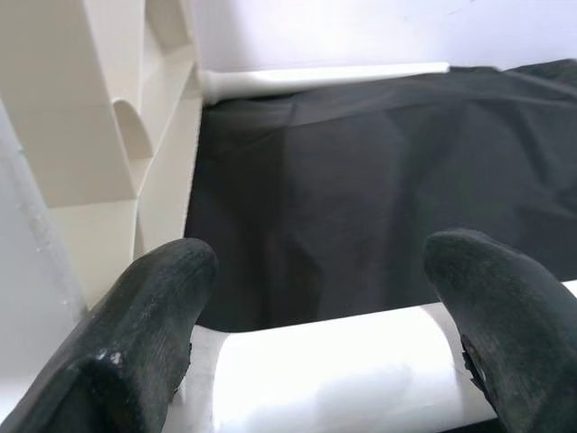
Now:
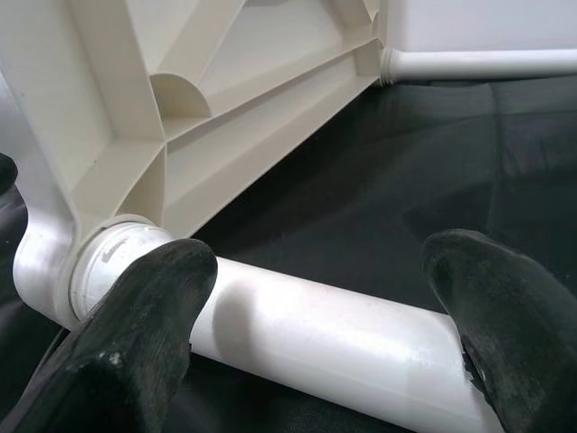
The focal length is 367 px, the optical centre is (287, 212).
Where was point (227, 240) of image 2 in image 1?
hidden
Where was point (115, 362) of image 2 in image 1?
on the gripper
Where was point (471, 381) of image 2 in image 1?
on the gripper
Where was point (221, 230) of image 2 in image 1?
hidden
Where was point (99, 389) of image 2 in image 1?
on the gripper
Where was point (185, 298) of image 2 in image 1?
on the gripper
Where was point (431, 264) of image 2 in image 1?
on the gripper
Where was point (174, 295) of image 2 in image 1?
on the gripper
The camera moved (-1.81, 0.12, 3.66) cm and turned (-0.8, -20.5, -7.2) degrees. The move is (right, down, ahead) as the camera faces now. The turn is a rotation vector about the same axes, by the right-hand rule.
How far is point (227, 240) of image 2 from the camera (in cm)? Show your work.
In image 1: hidden, so can't triangulate
Estimated depth ≈ 19.2 cm
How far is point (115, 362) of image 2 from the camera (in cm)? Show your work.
In image 1: it moves with the camera, so can't triangulate
Estimated depth ≈ 5.7 cm
